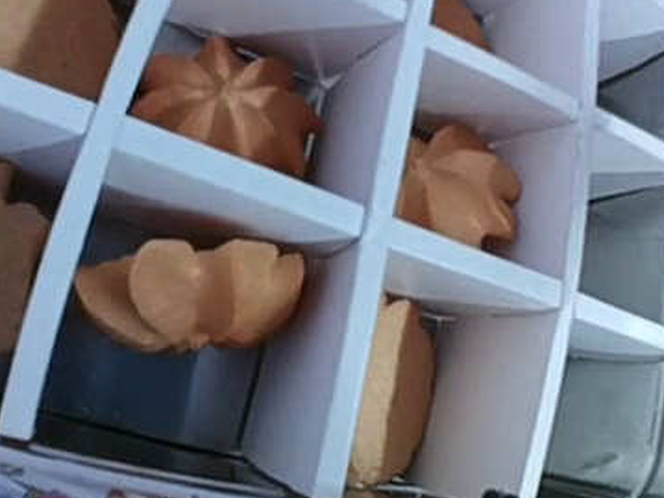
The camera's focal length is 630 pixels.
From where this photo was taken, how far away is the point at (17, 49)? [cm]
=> About 10.5 cm
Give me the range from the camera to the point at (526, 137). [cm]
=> About 14.1 cm
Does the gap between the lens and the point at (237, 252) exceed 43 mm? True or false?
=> True
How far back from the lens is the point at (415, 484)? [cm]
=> About 13.7 cm
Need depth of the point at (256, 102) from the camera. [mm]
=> About 122 mm
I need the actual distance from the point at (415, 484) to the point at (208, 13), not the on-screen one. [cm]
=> About 11.2 cm
